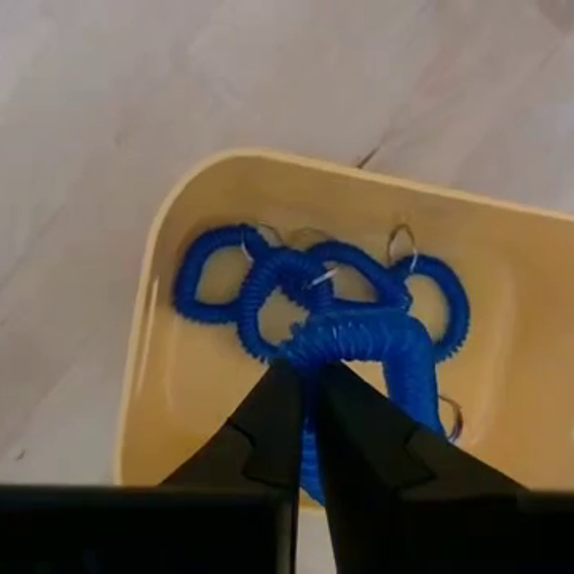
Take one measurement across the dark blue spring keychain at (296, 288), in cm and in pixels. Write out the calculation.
Actual size: about 14.4 cm
Edges: (191, 245), (453, 352)
Size in the image = sqrt((453 - 191)^2 + (352 - 245)^2) = 283 px
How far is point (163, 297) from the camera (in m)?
0.24
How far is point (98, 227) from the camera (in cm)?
24.2
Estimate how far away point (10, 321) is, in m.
0.24
